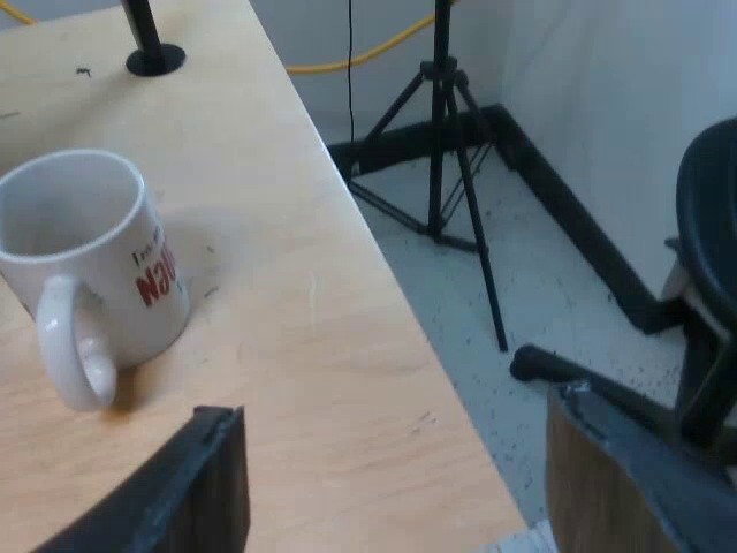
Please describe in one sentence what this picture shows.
The picture shows a white mug with printed lettering on a light wooden tabletop, with dark gripper fingers at the bottom edge and a black tripod stand on the floor beyond the table.
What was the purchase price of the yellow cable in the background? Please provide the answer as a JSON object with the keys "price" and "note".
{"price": null, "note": "The price of the yellow cable cannot be determined from the photo."}
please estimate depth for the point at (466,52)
1428 mm
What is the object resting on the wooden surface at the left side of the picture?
It is a white mug.
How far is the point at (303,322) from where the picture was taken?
416 mm
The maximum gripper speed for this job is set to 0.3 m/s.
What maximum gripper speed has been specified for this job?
0.3 m/s.
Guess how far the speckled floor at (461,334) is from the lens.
1193 mm
